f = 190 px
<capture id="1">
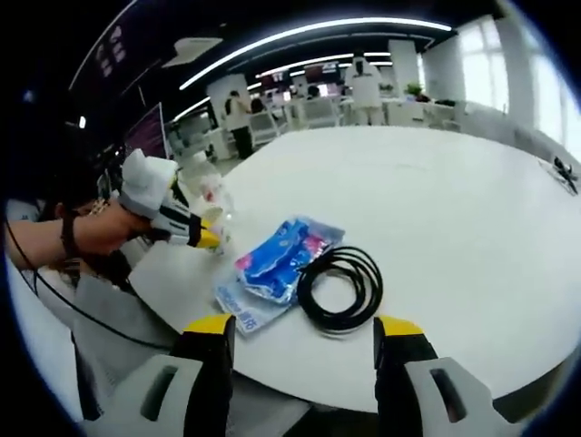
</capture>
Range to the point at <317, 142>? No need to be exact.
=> 821mm or so.
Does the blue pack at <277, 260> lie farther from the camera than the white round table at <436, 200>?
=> No
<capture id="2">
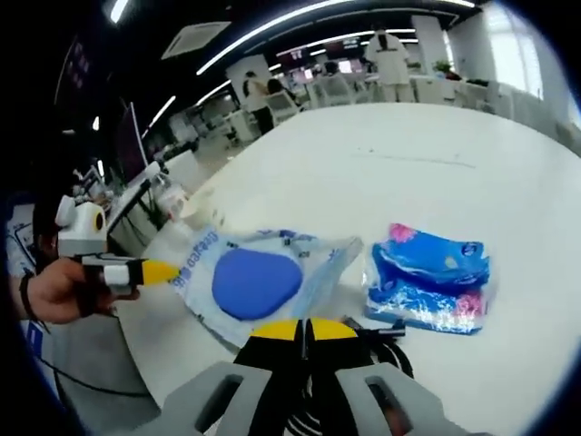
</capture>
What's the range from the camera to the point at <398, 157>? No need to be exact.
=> About 336mm from the camera.
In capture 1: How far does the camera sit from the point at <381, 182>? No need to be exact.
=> Maybe 445mm.
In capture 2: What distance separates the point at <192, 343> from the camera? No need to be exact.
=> Its depth is about 188mm.
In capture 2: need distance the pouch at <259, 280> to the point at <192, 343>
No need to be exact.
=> roughly 148mm
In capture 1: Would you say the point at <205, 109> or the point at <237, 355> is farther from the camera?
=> The point at <205, 109>, by depth.
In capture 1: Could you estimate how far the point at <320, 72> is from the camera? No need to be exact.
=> The depth is 2510mm.
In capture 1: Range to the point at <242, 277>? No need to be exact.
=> 243mm from the camera.
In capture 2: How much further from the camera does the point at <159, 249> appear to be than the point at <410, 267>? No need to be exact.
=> The point at <159, 249> is 236mm farther back.
